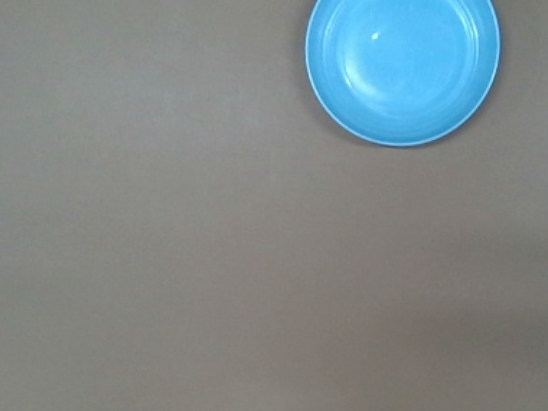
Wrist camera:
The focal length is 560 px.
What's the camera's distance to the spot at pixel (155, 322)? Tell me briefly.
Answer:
Maybe 0.673 metres.
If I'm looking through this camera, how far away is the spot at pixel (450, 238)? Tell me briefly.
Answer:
The camera is 0.609 metres from the spot at pixel (450, 238).
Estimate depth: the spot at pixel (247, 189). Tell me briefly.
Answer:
Depth: 0.642 metres.
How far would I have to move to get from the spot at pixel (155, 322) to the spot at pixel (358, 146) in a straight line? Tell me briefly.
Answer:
Approximately 0.316 metres.
